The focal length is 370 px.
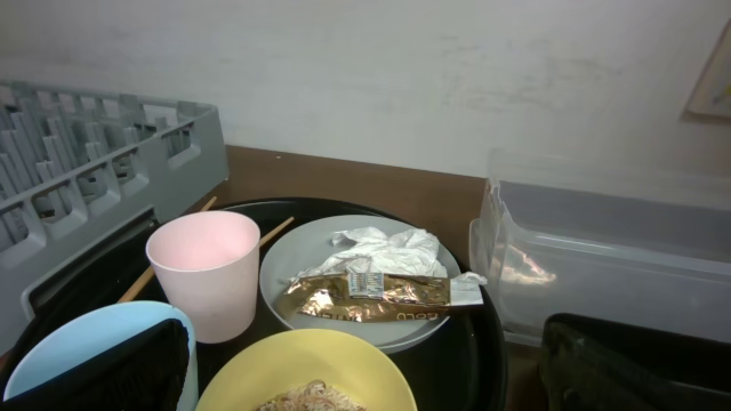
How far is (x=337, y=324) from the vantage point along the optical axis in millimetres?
317

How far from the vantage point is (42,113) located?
1.910 feet

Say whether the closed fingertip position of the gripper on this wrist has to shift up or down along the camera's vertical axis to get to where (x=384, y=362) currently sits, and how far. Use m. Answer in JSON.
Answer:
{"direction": "down", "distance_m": 0.070}

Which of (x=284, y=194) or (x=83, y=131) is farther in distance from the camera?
(x=83, y=131)

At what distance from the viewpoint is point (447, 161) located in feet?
2.01

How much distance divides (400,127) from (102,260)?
436mm

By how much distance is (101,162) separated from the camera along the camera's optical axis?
13.43 inches

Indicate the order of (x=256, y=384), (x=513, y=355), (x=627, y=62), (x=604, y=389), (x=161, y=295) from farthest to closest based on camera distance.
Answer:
(x=627, y=62) > (x=161, y=295) > (x=513, y=355) > (x=256, y=384) > (x=604, y=389)

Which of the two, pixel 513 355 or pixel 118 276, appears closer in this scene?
pixel 513 355

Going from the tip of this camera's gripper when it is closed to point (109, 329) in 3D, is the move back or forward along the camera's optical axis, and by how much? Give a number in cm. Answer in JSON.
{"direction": "forward", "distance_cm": 11.2}

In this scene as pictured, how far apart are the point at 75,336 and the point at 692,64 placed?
71.2 cm

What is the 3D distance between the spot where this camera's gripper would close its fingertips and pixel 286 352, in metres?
0.17

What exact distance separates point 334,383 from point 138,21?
25.20 inches

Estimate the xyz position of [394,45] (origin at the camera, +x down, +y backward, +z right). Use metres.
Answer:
(-0.235, -0.545, 0.048)

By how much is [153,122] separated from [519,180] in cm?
53.1

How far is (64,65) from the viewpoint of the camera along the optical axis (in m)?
0.66

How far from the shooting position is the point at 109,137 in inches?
22.67

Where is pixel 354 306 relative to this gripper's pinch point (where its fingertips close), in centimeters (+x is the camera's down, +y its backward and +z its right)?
(5.3, -22.2, -0.6)

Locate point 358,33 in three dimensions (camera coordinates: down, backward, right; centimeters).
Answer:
(-25.2, -54.6, -0.6)

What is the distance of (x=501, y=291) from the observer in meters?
0.30

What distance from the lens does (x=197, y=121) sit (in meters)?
0.47

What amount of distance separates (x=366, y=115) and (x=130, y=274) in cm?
39.9

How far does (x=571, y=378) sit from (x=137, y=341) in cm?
9.4

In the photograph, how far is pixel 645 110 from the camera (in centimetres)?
52.6

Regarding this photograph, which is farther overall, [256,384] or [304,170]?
[304,170]

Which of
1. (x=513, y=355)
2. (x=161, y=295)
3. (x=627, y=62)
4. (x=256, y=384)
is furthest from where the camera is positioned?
(x=627, y=62)

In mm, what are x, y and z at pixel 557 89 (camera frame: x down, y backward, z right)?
(-166, -534, 284)
